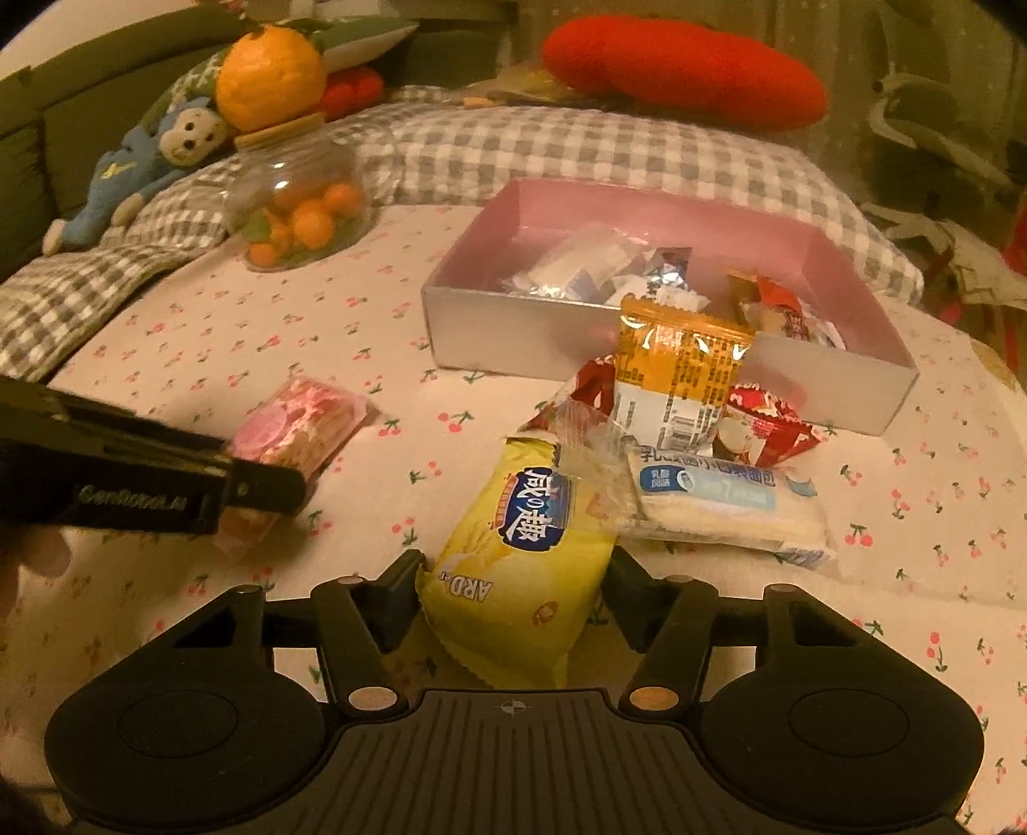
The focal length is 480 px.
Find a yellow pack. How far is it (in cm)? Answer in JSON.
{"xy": [508, 595], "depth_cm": 12.3}
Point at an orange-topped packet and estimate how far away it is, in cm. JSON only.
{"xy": [675, 360], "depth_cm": 16.5}
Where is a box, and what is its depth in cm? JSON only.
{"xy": [486, 329], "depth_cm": 22.8}
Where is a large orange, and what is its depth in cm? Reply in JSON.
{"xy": [273, 76], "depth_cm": 25.6}
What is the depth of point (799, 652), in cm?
6.1
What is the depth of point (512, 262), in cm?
33.2
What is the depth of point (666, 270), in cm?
28.8
